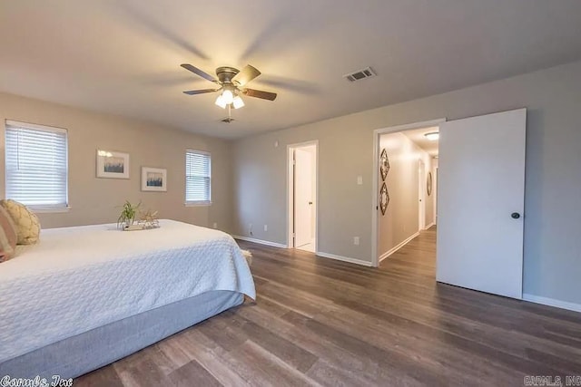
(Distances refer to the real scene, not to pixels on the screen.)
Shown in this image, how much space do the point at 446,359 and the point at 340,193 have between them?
2.64 metres

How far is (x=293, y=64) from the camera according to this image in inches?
91.5

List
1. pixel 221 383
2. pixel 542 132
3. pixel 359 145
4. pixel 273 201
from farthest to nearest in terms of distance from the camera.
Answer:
1. pixel 273 201
2. pixel 359 145
3. pixel 542 132
4. pixel 221 383

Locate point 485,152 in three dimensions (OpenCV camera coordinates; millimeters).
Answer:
(2201, -462, 2678)

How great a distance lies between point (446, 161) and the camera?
2.95 metres

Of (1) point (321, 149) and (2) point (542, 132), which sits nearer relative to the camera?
(2) point (542, 132)

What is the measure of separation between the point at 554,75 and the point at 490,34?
3.89ft

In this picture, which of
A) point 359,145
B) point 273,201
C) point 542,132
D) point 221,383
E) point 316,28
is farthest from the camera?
point 273,201

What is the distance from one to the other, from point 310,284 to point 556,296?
8.16 feet

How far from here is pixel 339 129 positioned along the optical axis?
3975 mm

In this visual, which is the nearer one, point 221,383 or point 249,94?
point 221,383

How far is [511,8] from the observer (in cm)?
160

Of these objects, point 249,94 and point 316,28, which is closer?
point 316,28

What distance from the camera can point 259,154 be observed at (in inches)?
203

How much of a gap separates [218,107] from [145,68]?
1.20m

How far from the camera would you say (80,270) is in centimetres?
146

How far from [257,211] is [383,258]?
2709 mm

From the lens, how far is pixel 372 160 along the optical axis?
362 centimetres

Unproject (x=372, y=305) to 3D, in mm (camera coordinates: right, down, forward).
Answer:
(826, 1132, 2383)

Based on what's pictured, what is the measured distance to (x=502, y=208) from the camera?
2.58 metres

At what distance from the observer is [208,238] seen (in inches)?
86.3

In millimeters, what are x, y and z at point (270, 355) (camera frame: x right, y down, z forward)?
(-143, 1138, 1658)

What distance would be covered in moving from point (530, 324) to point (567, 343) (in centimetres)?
27
